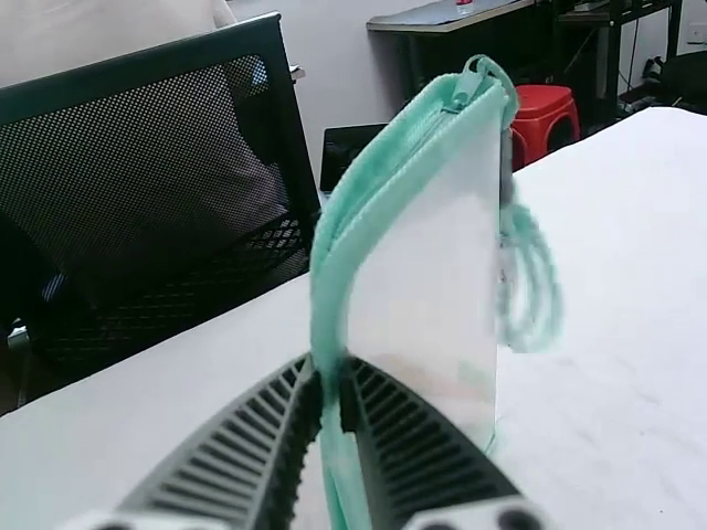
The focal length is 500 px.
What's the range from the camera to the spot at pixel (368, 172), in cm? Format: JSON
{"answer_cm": 12.8}
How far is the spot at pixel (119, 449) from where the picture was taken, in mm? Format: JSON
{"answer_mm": 357}
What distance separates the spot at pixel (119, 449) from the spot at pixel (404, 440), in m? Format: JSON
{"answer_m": 0.331}
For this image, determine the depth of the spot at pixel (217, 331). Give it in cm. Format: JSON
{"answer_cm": 43.5}
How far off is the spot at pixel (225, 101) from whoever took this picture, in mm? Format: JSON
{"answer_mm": 649}
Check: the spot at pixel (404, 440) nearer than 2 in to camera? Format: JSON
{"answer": false}
